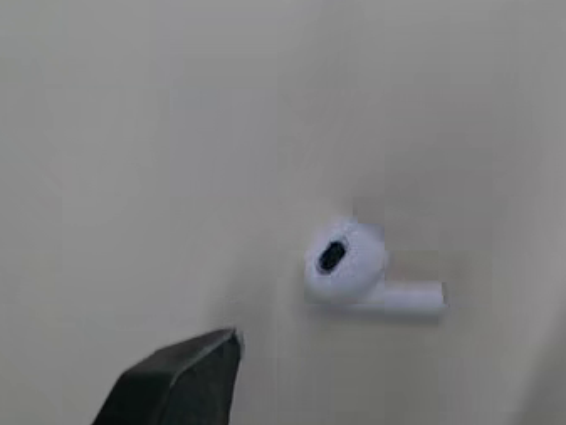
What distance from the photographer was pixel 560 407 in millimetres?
126

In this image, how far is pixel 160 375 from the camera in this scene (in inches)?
3.00

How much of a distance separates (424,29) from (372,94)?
0.053 feet

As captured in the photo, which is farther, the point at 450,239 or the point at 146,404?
the point at 450,239

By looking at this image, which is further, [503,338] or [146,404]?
[503,338]

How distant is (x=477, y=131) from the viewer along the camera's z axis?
12.8cm

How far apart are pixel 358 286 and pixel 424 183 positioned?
0.024m

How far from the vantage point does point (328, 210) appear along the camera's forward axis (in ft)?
0.426

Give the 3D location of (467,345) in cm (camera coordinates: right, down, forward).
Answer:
(3.7, 2.7, 12.7)

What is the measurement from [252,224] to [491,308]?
1.99 inches

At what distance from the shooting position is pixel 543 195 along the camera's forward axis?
128 millimetres

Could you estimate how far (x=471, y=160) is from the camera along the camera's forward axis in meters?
0.128

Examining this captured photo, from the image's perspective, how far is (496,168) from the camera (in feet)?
0.420

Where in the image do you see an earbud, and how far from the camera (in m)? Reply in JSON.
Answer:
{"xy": [351, 267], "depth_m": 0.125}

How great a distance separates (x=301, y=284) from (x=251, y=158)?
0.026 meters

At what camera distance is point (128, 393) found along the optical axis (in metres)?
0.074

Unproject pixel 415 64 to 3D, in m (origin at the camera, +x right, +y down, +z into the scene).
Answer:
(0.026, -0.029, 0.129)
